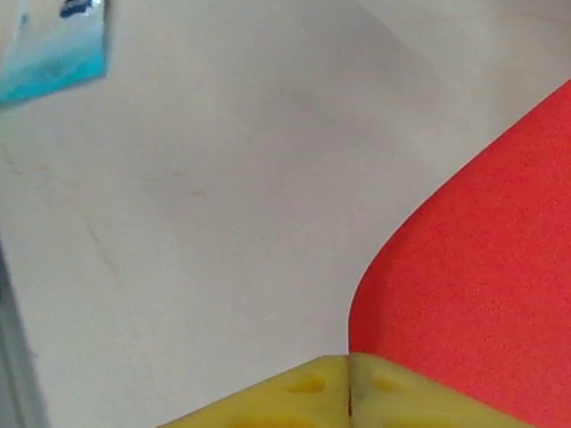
From this vantage point, how far off is the point at (511, 257)? -> 6.2 inches
From this vantage point, how far off is the point at (494, 173)? -> 6.5 inches
quick q: the point at (60, 260) farther from cam than the point at (197, 247)? Yes or no? -> Yes
